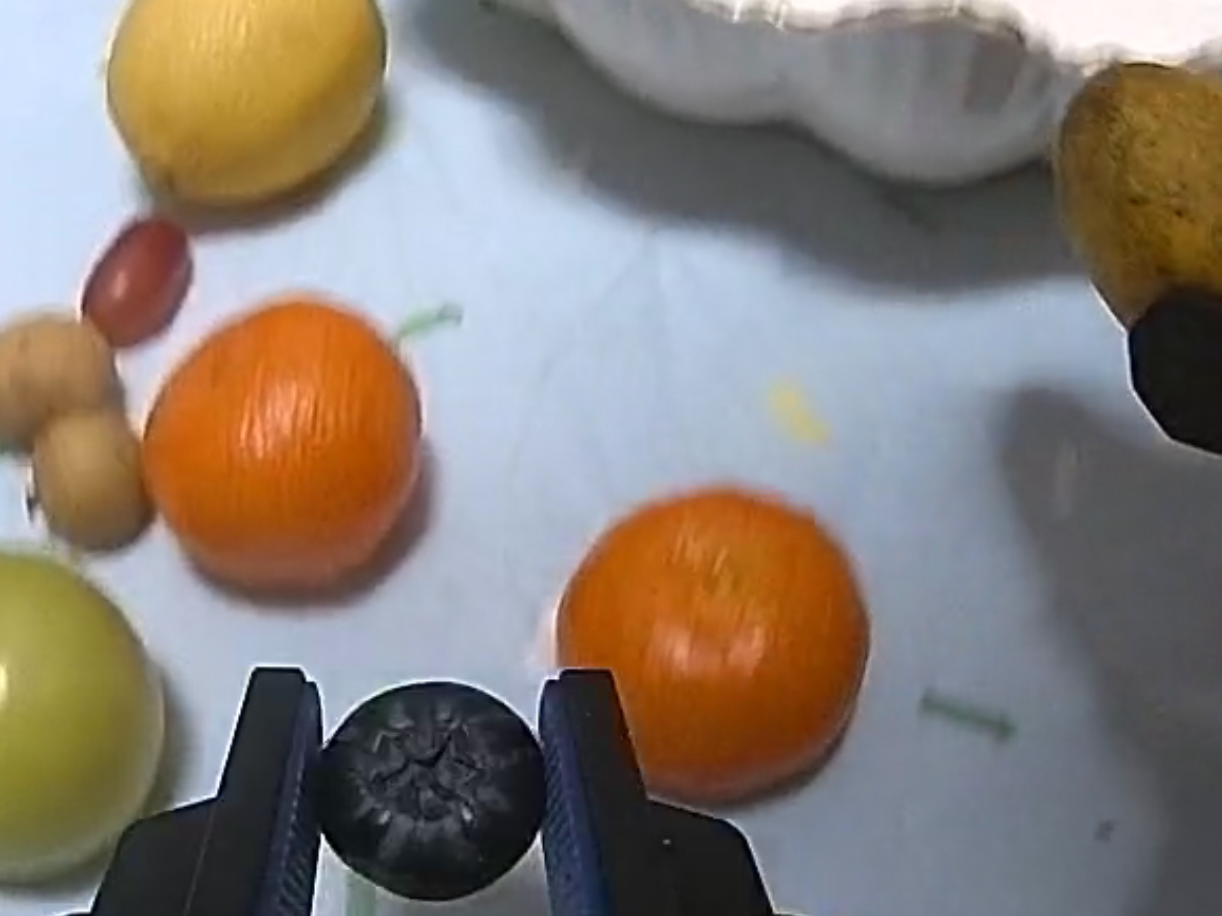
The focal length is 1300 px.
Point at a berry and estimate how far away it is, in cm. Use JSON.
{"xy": [435, 788], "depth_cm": 11.2}
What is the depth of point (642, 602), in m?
0.171
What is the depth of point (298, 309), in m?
0.207
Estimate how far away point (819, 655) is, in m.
0.167
